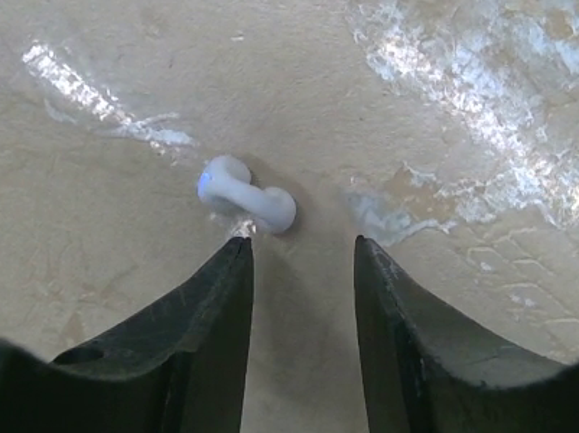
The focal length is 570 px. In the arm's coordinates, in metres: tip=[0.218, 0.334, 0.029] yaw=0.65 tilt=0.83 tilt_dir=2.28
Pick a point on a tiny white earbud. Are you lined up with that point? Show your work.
Tiny white earbud: pixel (224, 188)
Where the gripper would land if lowered straight down: (307, 240)
Offset right in the image ≈ -0.023 m
Offset up in the image ≈ 0.016 m
Image right, in the arm's axes = (cos(yaw), sin(yaw)) = (cos(0.65), sin(0.65)) = (0.796, 0.605)
Image up, in the arm's axes = (-sin(yaw), cos(yaw)) = (-0.605, 0.796)
Move = offset right × image right + offset up × image up = -0.023 × (0.796, 0.605) + 0.016 × (-0.605, 0.796) = (-0.028, -0.001) m
New position = tip + move = (0.218, 0.334) + (-0.028, -0.001) = (0.190, 0.333) m
Distance to move = √((-0.028)² + (-0.001)²) = 0.028 m
Lined up (within 0.02 m)? 0.028 ≥ 0.02, so no
